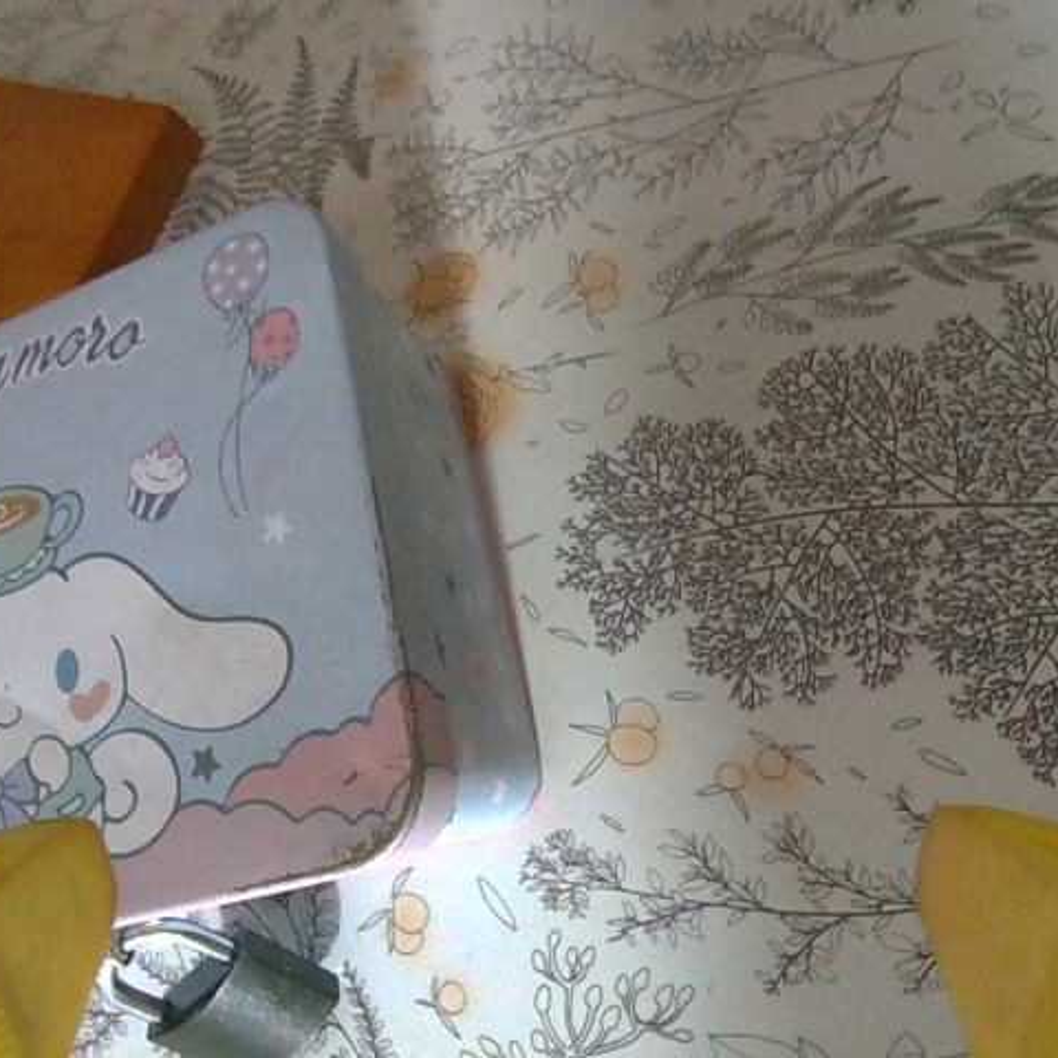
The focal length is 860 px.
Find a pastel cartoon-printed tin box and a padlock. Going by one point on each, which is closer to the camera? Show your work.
Pastel cartoon-printed tin box: pixel (148, 571), depth ≈ 15.8 cm
Padlock: pixel (256, 1001), depth ≈ 18.5 cm
Compare the depths: 15.8 < 18.5
Closer: pastel cartoon-printed tin box
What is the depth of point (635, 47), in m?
0.246
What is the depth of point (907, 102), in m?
0.214
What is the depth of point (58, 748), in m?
0.155
